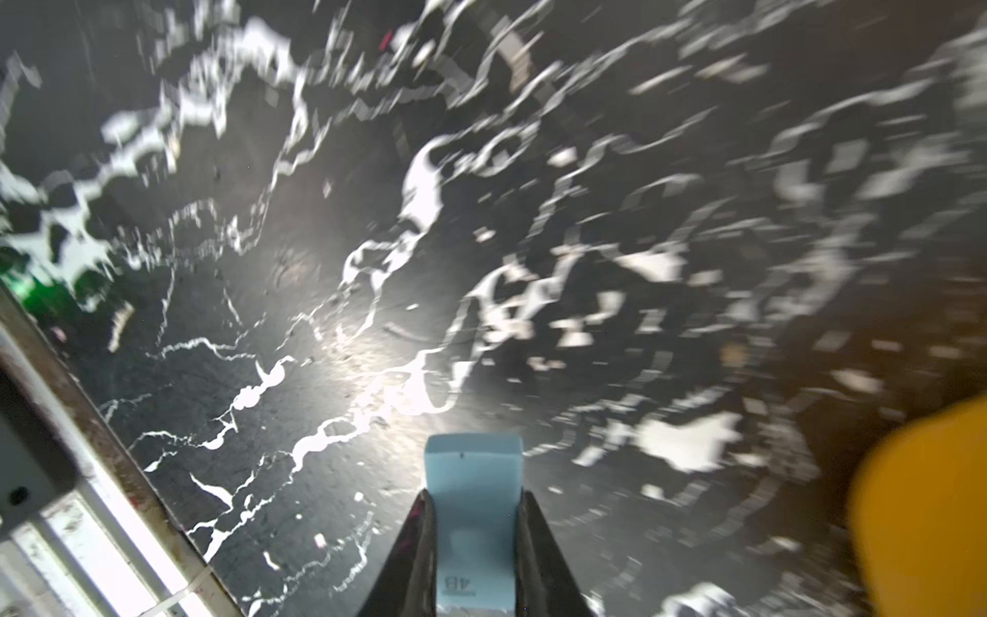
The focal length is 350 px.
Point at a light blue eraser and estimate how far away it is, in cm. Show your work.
Position in the image: (471, 461)
Edge pixels: (436, 519), (515, 522)
Span in pixels = sqrt((515 - 436)^2 + (522 - 519)^2) = 79 px
Physical span ≈ 1.9 cm
Distance = focal length * physical span / span in pixels = 350 * 1.9 / 79 = 8.4 cm
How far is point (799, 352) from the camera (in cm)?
14.6
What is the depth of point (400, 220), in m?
0.14
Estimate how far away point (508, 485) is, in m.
0.08
